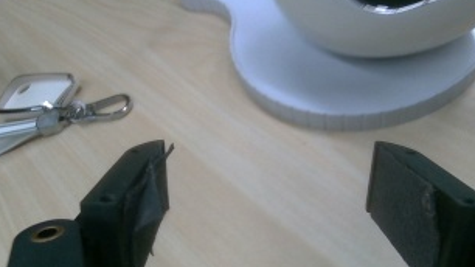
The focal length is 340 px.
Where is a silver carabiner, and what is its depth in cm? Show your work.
Position in the image: (81, 112)
Opposite edges: (62, 115), (133, 104)
Size in pixels = √((133 - 62)² + (115 - 104)²) = 72 px
True size ≈ 5.8 cm
Depth = focal length · true size / size in pixels = 340 · 5.8 / 72 = 27.4 cm
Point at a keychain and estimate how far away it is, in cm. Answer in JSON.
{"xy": [34, 103], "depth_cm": 27.1}
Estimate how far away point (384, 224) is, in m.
0.094
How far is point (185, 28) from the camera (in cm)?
29.7
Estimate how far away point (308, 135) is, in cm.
20.6
